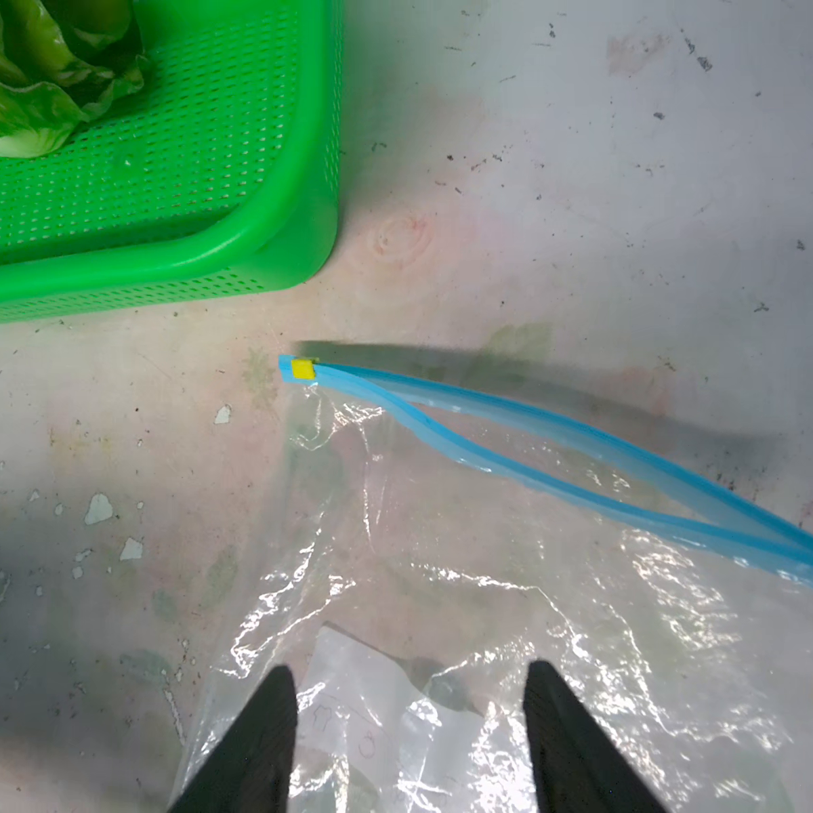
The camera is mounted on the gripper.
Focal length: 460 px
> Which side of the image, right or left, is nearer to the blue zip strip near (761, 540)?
right
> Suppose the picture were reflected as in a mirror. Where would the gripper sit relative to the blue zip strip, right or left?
right
